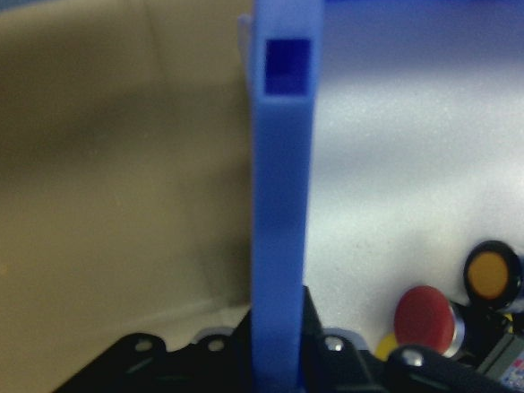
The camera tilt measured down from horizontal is 69°.
